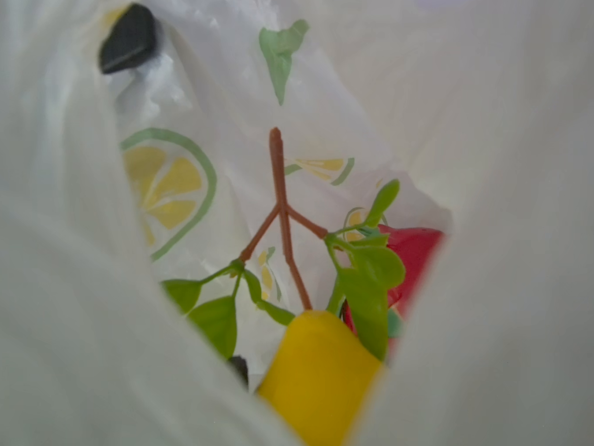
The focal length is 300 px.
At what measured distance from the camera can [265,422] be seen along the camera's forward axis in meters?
0.070

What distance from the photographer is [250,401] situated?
7.6 cm

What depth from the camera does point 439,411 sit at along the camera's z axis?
71mm

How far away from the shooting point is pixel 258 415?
72 millimetres

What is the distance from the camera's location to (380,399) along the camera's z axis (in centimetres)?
7.1

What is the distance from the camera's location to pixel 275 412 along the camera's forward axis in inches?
3.01
